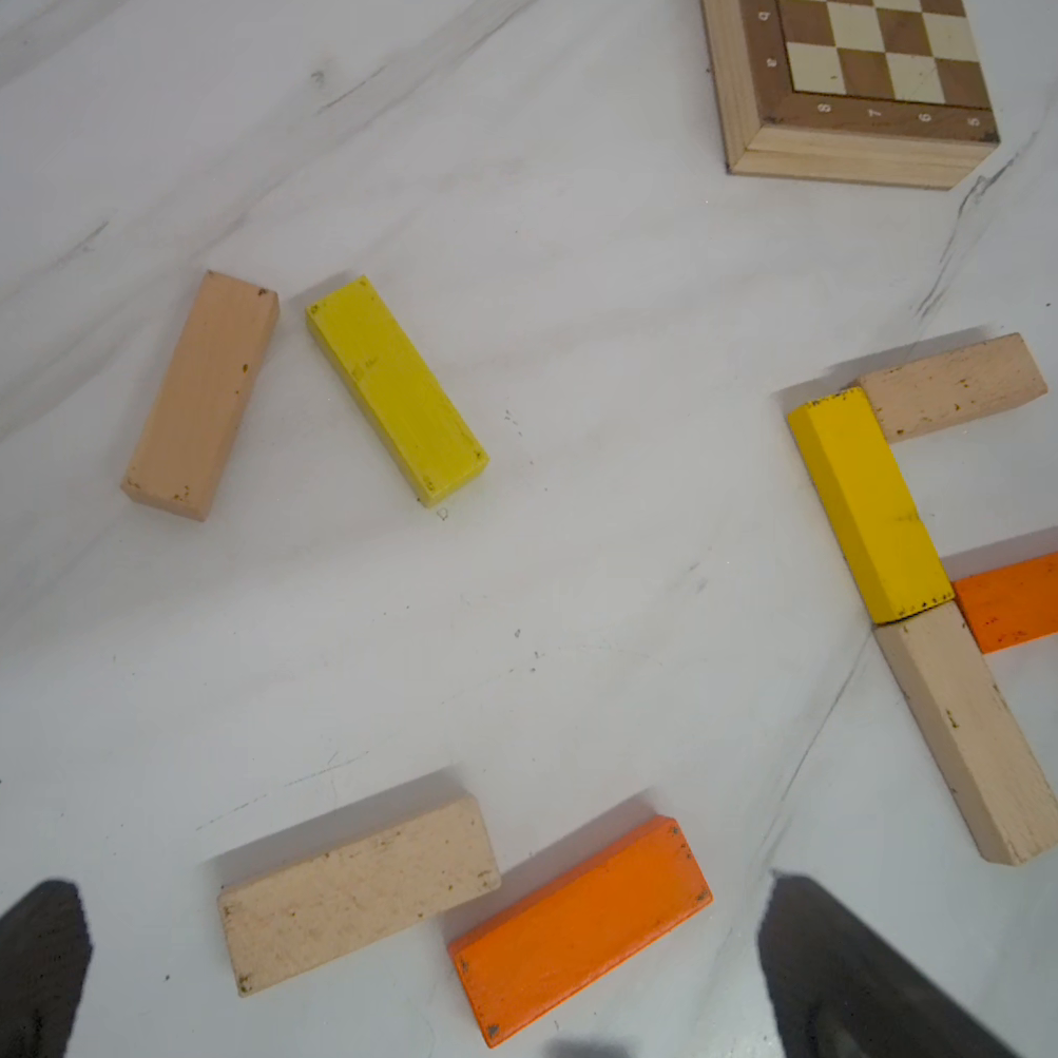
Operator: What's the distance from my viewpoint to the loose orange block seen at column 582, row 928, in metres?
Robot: About 0.236 metres.
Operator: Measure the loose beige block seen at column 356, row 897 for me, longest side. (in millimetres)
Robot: Around 88 millimetres long.
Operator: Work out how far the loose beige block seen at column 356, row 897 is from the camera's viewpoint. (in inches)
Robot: I'd estimate 9.0 inches.
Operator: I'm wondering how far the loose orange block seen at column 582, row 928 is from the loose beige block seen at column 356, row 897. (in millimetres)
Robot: It's about 76 millimetres.
